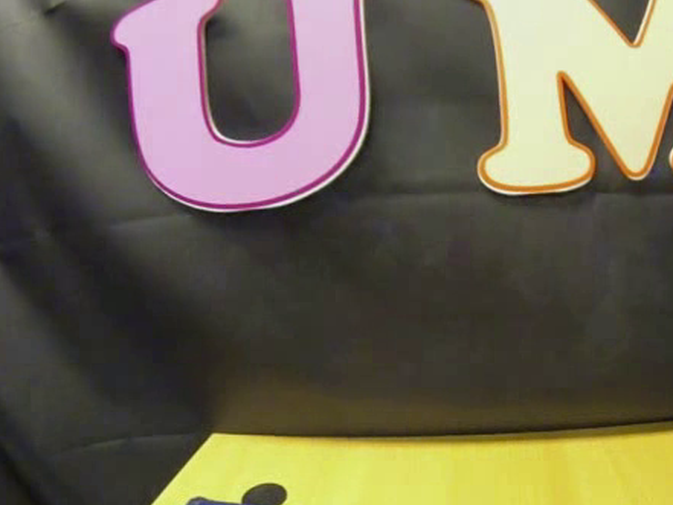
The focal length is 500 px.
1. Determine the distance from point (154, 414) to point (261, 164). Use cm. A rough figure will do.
43 cm.
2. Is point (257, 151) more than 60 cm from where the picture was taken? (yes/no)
No.
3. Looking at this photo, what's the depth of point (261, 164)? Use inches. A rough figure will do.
19 in.
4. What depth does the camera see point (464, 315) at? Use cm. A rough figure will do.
49 cm.
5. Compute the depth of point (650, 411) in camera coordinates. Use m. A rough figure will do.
0.47 m.
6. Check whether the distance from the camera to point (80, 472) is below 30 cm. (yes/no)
No.
